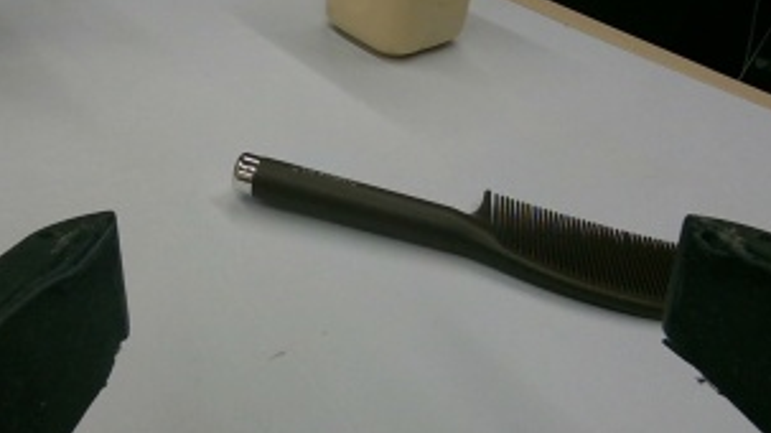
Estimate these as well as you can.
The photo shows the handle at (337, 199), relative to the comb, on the left.
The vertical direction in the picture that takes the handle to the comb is down.
